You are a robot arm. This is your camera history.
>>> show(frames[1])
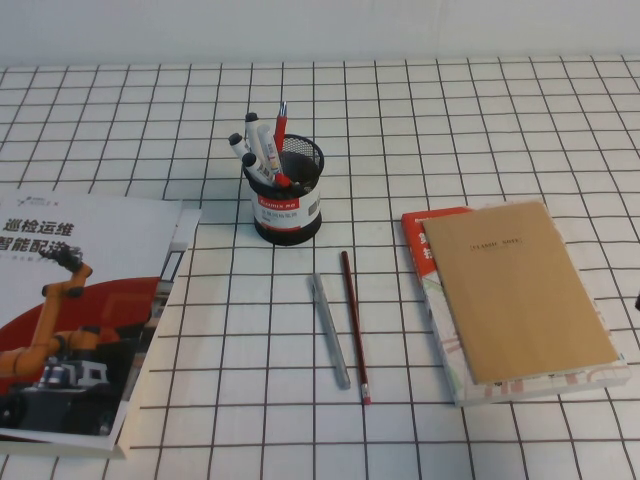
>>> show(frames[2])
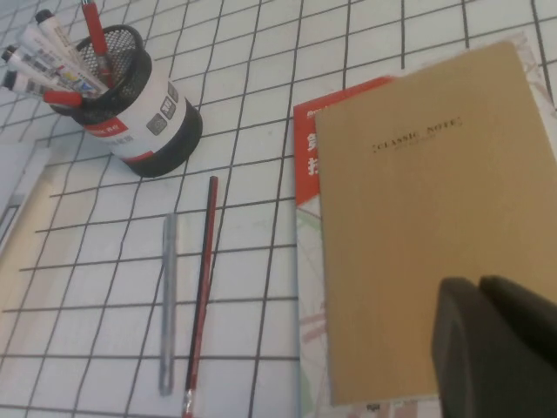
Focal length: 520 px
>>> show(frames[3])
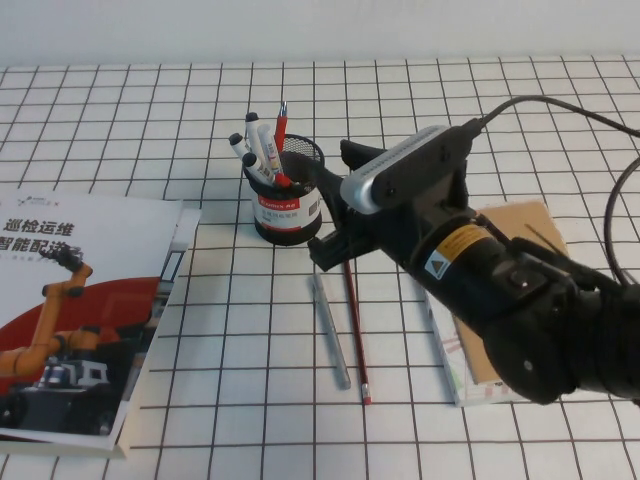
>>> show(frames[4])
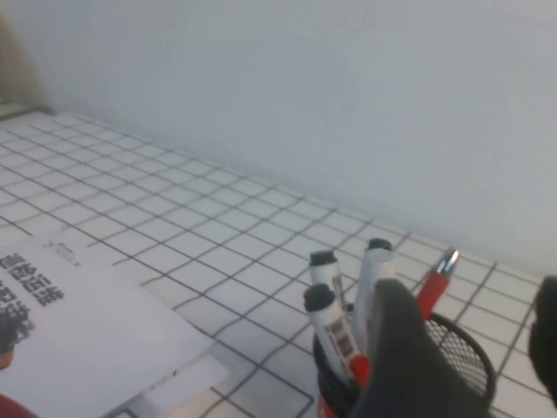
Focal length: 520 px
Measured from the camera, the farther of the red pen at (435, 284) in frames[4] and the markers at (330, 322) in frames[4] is the red pen.
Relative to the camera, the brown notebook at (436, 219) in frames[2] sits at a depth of 31.8 cm.
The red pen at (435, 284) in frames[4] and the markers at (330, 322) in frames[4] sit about 8.6 cm from each other.
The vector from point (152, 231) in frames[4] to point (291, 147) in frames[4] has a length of 21.2 cm.
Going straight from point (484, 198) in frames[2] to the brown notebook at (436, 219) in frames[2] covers 2.9 cm.
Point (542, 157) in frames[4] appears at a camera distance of 50.3 cm.
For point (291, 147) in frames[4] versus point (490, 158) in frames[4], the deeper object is point (291, 147) in frames[4].
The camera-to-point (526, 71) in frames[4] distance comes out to 48.0 cm.
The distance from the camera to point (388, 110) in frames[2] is 37.6 cm.
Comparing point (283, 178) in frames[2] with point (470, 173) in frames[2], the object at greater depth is point (283, 178) in frames[2].
